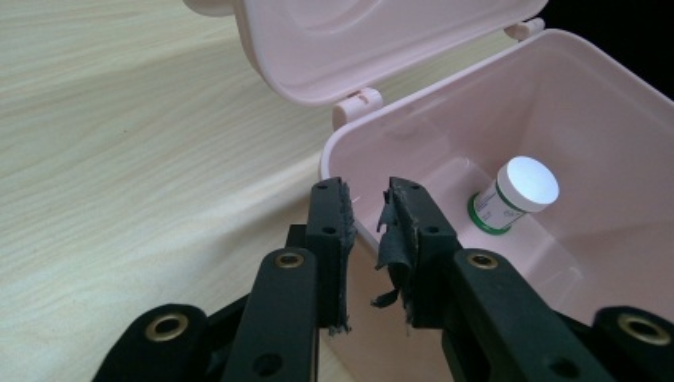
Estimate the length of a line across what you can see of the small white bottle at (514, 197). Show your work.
Real size ≈ 6.4 cm
Edges: (482, 229), (544, 168)
Size in pixels = √((544 - 482)² + (229 - 168)²) = 87 px
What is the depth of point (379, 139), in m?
0.15
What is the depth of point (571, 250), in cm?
27.8
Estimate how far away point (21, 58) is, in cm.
26.6
